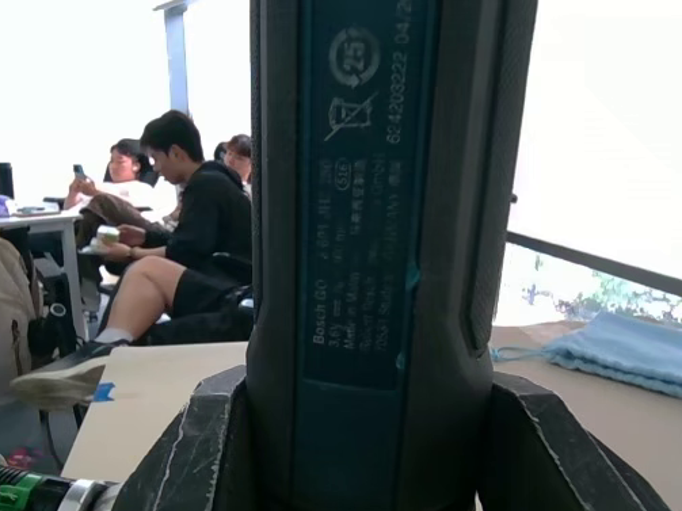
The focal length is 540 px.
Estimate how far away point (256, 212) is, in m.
0.069
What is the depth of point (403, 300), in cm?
6.6
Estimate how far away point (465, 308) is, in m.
0.068
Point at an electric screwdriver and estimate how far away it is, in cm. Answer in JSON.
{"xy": [388, 102], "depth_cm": 6.0}
